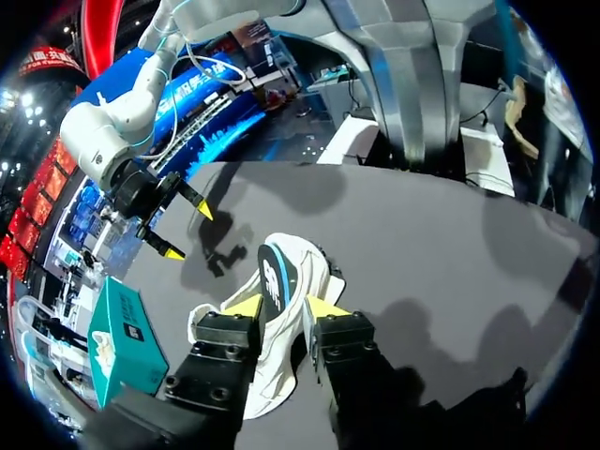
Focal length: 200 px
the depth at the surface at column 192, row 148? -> It's about 2.02 metres away.
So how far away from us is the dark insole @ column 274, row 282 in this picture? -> Roughly 0.21 metres.
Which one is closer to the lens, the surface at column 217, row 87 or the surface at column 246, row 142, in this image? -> It's the surface at column 217, row 87.
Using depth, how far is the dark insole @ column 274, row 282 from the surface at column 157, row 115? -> It's about 2.28 metres.
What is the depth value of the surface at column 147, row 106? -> 0.29 metres from the camera.
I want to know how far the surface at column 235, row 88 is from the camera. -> I'd estimate 2.44 metres.
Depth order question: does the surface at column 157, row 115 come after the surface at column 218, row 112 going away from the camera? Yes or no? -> No
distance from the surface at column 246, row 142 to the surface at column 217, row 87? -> I get 0.94 metres.
